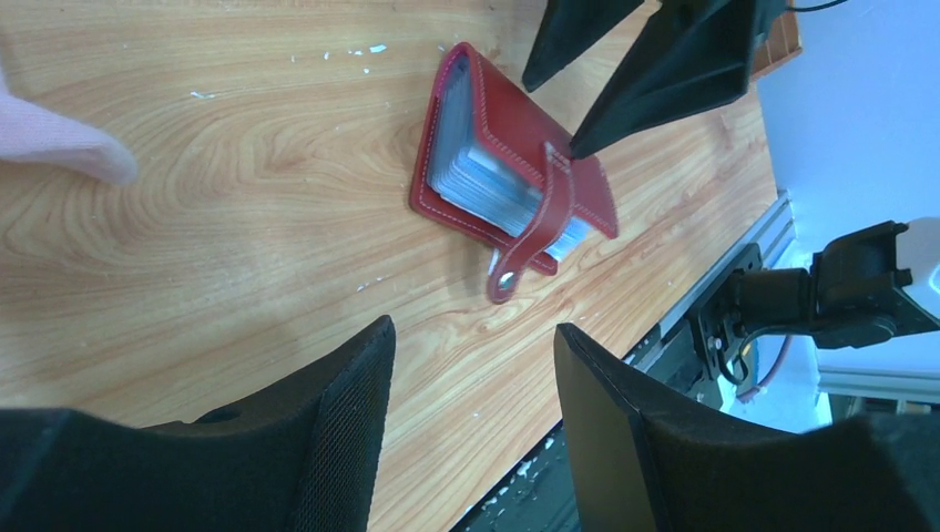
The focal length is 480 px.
[request] How much farther forward along the tool axis is the dark red card holder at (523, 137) than the fingertips (mm)? Leave out the unit.
[reply] 95
[request] Must the jaws be moved left so they line up with the dark red card holder? (Y/N)
[reply] N.
